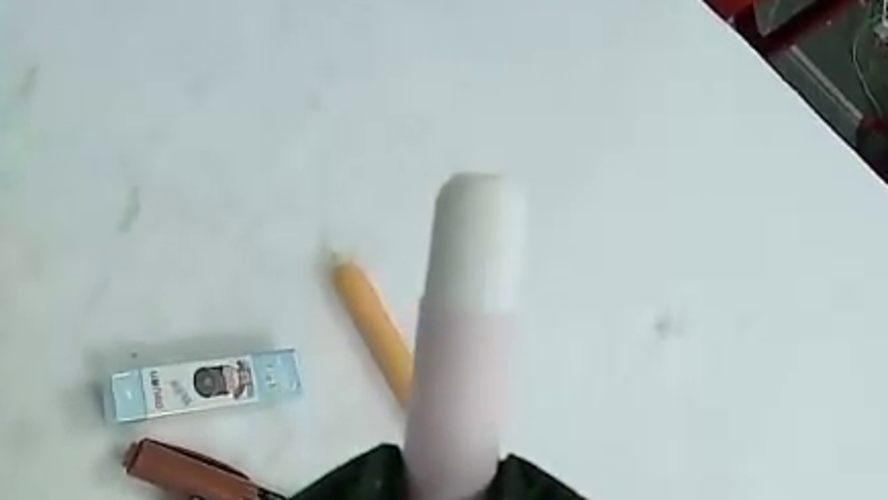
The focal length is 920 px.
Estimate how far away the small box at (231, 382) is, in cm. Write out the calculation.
Physical span: about 6.3 cm
Opposite edges: (107, 398), (299, 374)
Apparent span = sqrt((299 - 107)^2 + (398 - 374)^2) = 193 px
Depth = focal length * physical span / apparent span = 920 * 6.3 / 193 = 30.0 cm
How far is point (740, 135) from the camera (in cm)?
47.8
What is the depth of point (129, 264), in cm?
30.0
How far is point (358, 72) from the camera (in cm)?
36.2
